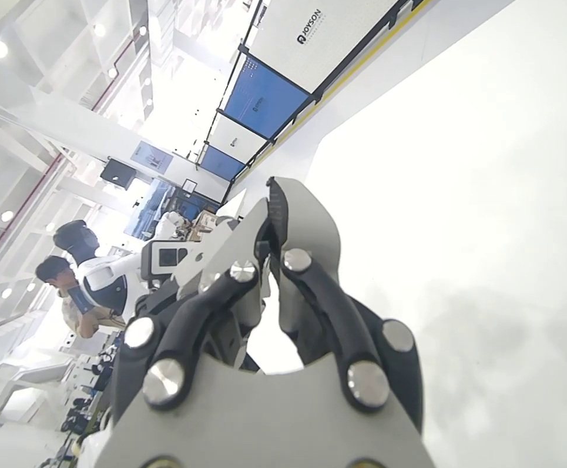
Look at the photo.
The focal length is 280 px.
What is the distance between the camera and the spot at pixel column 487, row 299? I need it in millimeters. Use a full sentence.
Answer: The spot at pixel column 487, row 299 appears at a camera distance of 239 mm.
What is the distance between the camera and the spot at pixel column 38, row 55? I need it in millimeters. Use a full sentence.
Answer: The spot at pixel column 38, row 55 appears at a camera distance of 3454 mm.
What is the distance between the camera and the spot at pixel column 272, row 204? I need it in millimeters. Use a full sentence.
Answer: The spot at pixel column 272, row 204 appears at a camera distance of 120 mm.
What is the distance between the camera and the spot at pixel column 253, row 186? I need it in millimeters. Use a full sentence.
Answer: The spot at pixel column 253, row 186 appears at a camera distance of 3645 mm.
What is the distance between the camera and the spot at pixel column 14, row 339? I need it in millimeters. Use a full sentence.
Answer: The spot at pixel column 14, row 339 appears at a camera distance of 4929 mm.
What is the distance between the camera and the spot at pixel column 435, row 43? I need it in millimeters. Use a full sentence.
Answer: The spot at pixel column 435, row 43 appears at a camera distance of 1411 mm.
